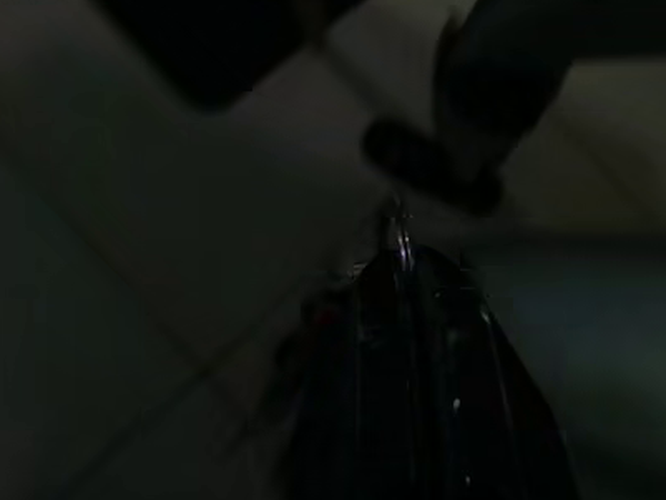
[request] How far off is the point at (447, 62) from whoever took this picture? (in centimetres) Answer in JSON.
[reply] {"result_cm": 47.8}
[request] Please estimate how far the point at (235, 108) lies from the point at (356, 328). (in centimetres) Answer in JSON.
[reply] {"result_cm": 73.4}
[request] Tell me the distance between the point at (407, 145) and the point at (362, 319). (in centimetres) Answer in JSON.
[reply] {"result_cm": 70.8}
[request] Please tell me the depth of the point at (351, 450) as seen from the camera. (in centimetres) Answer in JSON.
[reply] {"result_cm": 7.1}
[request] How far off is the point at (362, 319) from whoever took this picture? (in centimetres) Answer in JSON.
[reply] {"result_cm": 8.7}
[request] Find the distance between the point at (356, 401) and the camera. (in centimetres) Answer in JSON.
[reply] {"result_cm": 7.5}
